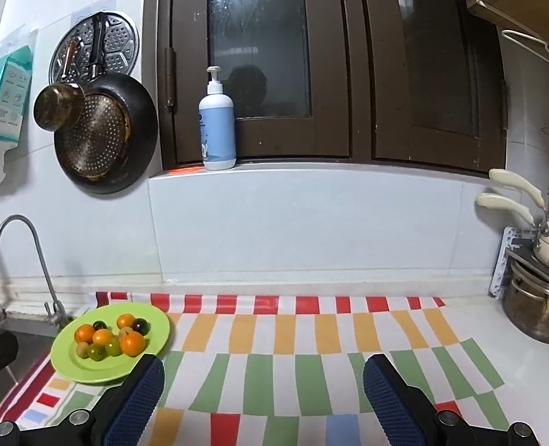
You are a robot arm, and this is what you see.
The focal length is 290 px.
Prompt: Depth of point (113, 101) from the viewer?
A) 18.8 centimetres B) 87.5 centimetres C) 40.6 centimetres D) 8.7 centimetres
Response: C)

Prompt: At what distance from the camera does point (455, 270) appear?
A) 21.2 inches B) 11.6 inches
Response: A)

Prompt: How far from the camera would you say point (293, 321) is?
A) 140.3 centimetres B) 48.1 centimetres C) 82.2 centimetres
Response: B)

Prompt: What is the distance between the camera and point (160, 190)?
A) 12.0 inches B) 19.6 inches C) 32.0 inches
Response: B)

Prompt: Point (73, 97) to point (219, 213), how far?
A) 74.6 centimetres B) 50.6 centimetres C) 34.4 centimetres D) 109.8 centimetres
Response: C)

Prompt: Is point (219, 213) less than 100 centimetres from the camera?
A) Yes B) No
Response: A)

